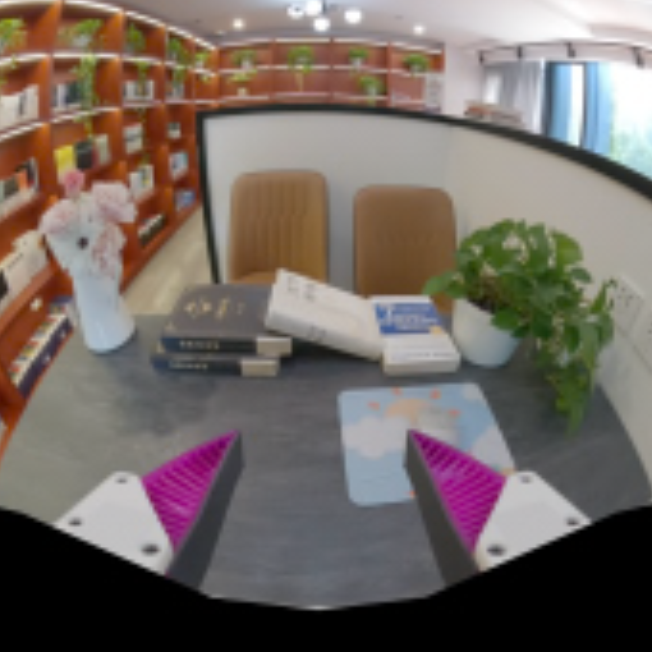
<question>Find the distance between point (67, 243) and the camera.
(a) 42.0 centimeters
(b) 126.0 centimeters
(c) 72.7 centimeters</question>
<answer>a</answer>
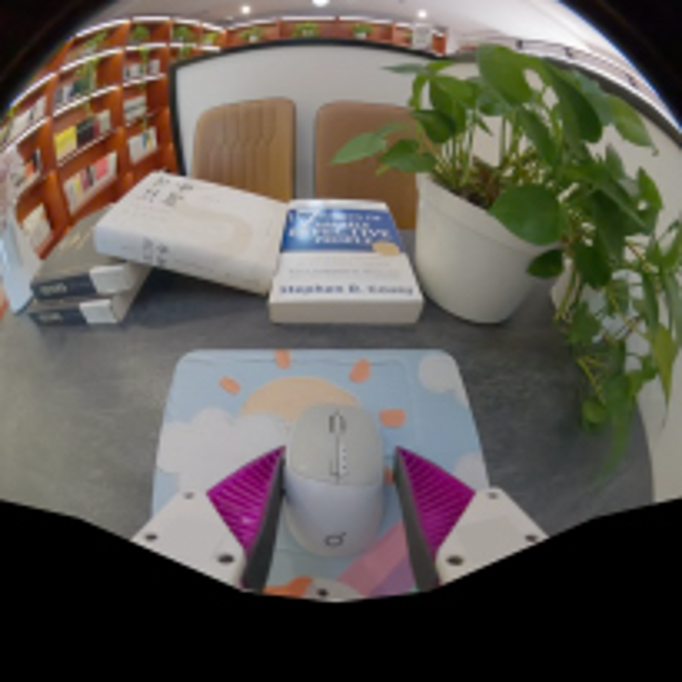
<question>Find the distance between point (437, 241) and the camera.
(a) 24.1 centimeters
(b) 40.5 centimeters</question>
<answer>a</answer>
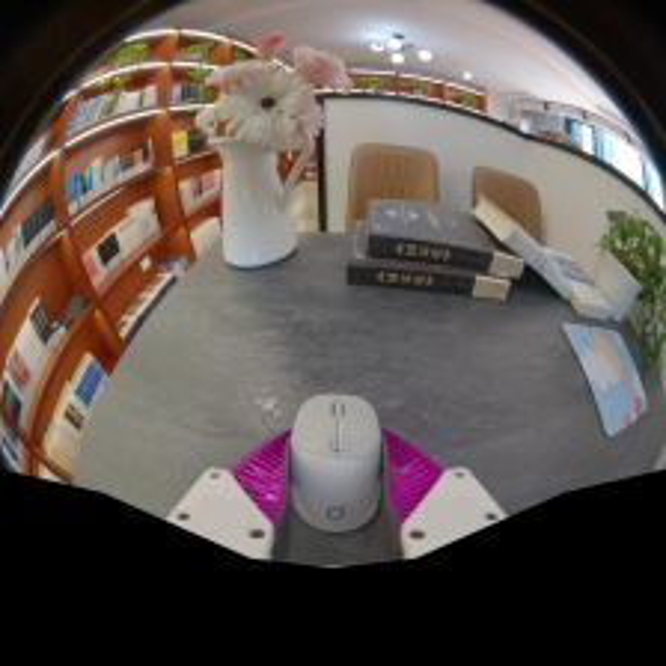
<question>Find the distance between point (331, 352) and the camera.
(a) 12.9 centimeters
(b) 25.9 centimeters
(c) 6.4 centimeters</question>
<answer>b</answer>
